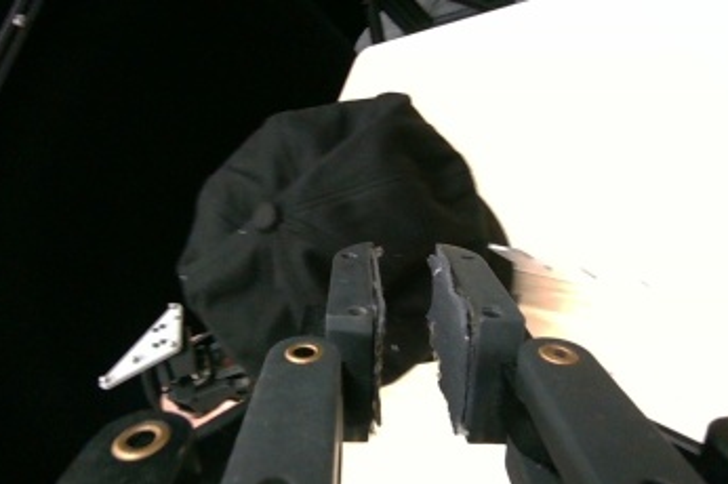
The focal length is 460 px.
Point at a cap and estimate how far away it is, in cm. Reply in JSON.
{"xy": [327, 234], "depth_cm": 28.4}
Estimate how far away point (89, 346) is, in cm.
117.8
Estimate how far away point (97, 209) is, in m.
1.13
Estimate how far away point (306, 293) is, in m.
0.29
